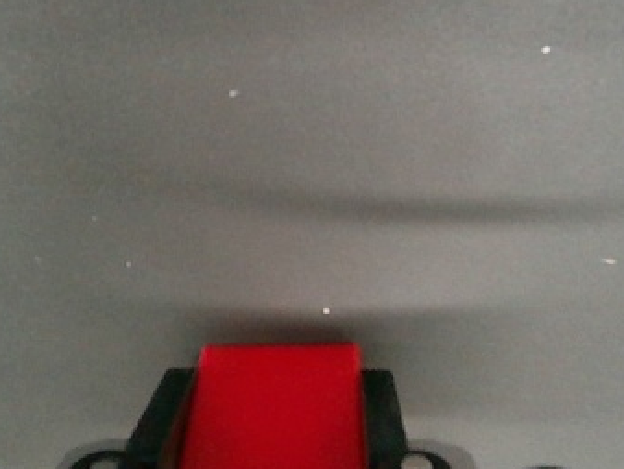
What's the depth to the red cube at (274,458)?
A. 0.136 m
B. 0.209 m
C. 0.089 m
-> A. 0.136 m
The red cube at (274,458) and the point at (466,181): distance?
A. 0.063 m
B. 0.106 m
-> A. 0.063 m
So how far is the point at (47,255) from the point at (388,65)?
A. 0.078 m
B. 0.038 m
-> A. 0.078 m
